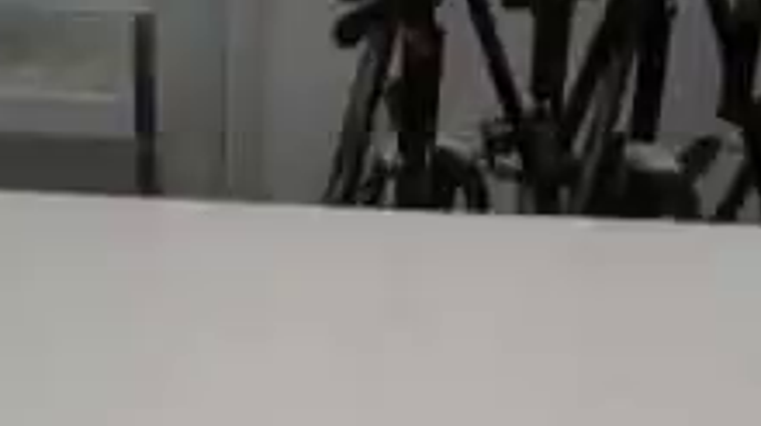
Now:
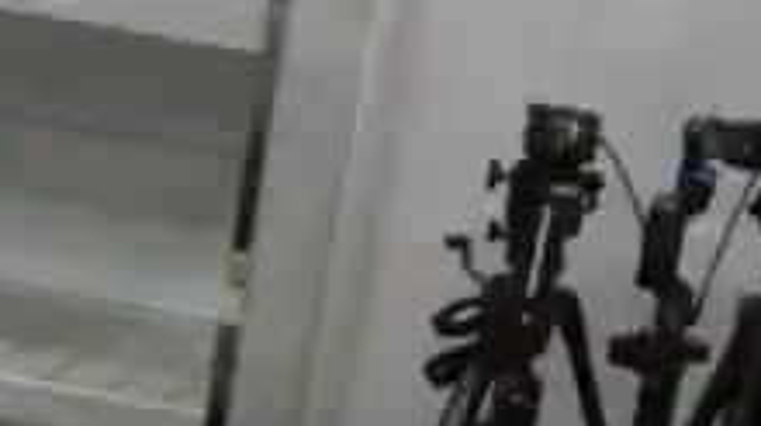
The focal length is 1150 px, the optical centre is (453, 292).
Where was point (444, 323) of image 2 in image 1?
out of view
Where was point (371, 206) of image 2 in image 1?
out of view
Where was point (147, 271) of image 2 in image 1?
out of view
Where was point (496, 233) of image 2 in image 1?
out of view
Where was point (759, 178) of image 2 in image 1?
out of view
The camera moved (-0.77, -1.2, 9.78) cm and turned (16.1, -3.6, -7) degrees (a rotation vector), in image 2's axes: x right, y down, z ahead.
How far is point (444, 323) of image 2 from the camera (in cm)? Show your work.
In image 1: out of view, so can't triangulate
Depth by eye ~ 127.7 cm
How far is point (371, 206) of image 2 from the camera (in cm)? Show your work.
In image 1: out of view, so can't triangulate
Depth by eye ~ 151.5 cm
